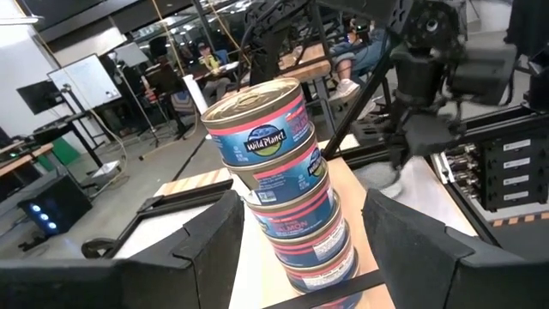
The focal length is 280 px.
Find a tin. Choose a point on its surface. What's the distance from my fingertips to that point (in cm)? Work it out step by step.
Where the fingertips would meet: pixel (302, 205), depth ≈ 11.0 cm
Tin: pixel (256, 121), depth ≈ 14.9 cm
Forward = object depth - fingertip depth = 14.9 - 11.0 = 3.9 cm
Right of the fingertips ≈ -2.1 cm
Down from the fingertips ≈ -3.8 cm
Distance = sqrt(forward^2 + right^2 + down^2) = sqrt(3.9^2 + (-2.1)^2 + (-3.8)^2) = 5.8 cm
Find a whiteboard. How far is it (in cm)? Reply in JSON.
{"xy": [84, 75], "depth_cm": 395.1}
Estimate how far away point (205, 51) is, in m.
4.535
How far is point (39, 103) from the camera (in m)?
3.434
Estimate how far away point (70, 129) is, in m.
3.903
